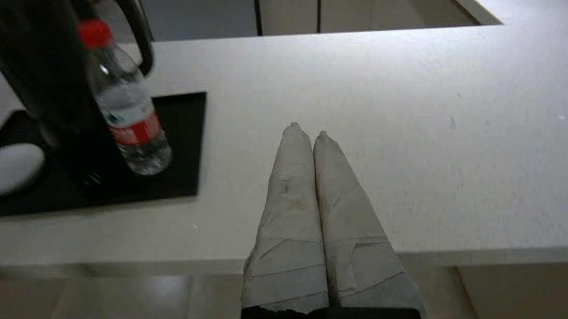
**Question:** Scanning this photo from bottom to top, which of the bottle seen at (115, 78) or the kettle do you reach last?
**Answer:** the kettle

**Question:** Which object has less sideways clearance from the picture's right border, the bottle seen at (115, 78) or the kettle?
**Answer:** the bottle

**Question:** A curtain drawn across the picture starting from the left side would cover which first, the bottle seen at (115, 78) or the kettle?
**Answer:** the kettle

